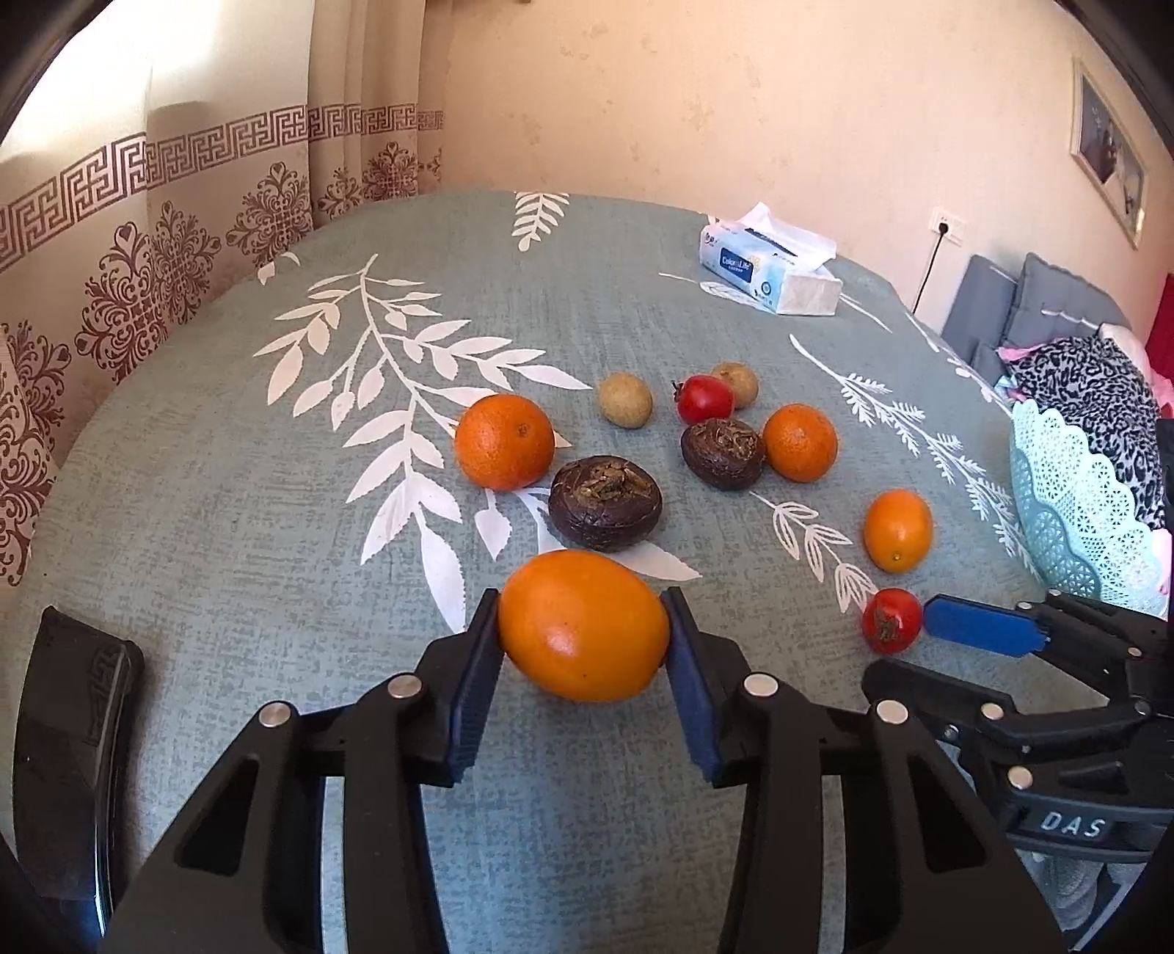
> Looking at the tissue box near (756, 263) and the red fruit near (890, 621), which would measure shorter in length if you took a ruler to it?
the red fruit
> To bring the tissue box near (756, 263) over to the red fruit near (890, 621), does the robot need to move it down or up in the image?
down
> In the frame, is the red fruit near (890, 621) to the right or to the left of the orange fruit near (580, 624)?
right
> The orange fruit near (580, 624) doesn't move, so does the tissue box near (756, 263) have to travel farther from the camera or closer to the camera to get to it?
closer
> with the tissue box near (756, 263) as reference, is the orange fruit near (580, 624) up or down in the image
down
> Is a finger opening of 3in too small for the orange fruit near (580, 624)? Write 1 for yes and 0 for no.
0
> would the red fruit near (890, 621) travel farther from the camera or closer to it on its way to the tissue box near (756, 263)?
farther
